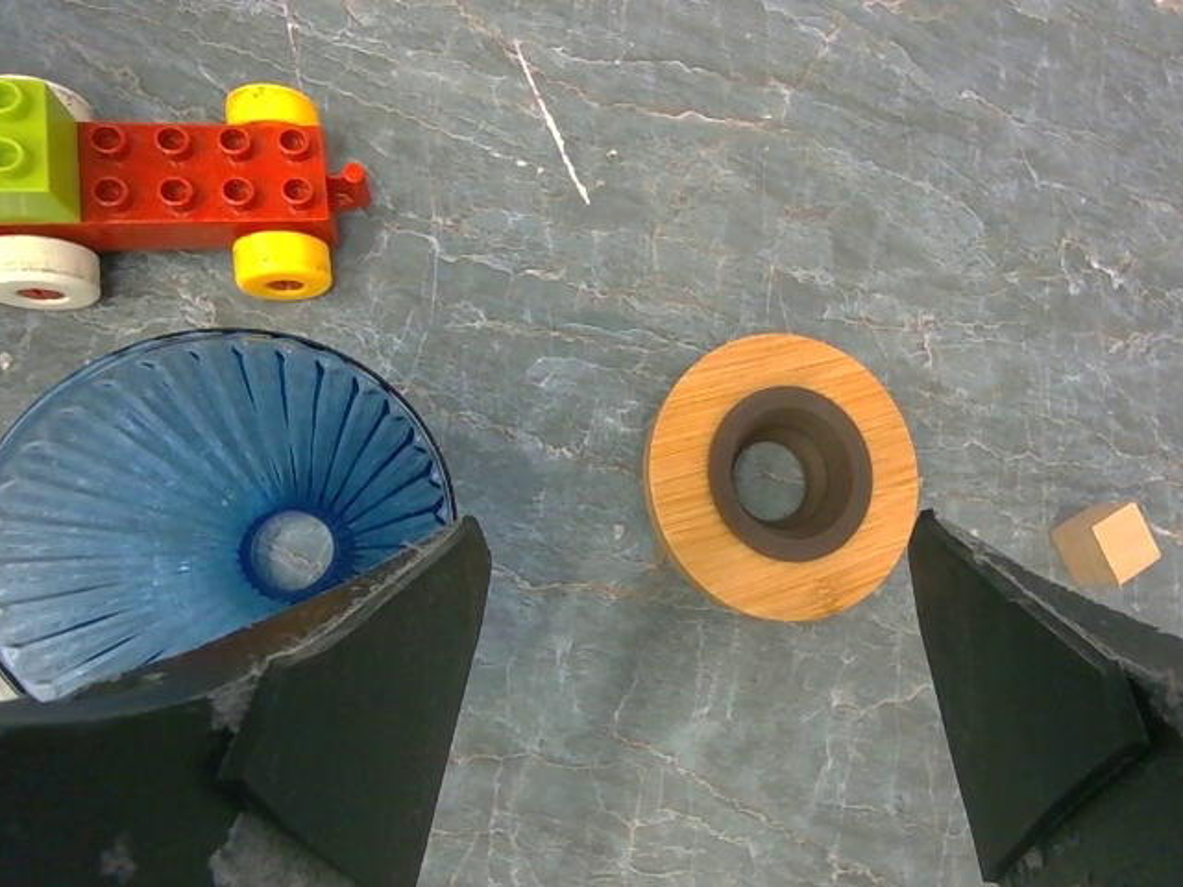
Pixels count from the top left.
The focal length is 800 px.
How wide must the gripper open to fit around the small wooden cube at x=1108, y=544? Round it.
4cm.

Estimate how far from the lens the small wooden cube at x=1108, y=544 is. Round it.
31cm.

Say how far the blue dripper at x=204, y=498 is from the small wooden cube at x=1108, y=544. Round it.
31cm.

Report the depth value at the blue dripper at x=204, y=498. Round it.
22cm.

